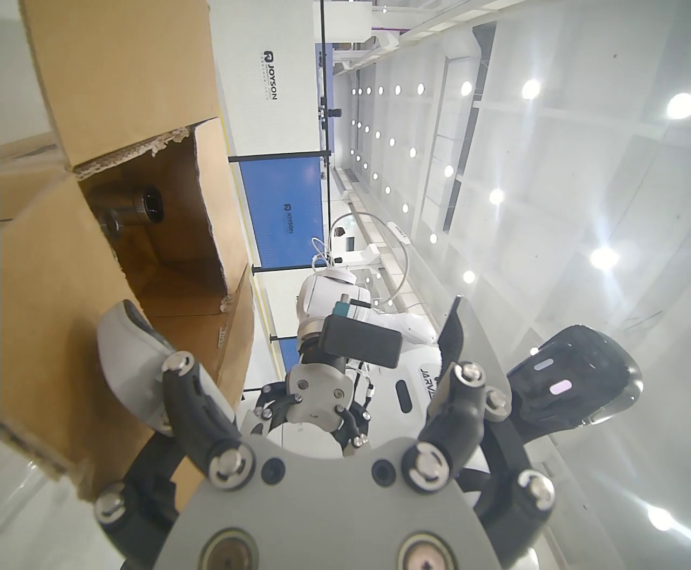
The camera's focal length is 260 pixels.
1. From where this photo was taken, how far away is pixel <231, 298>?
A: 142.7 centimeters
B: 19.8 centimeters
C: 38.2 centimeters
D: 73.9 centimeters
C
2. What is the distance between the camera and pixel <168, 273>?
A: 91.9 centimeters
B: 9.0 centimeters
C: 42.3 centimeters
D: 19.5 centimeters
C
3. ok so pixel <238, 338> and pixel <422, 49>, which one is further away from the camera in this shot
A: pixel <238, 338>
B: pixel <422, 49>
B
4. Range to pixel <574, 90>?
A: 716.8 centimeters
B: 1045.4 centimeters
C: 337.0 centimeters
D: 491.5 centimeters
C
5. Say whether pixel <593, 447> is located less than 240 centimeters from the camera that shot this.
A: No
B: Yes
A
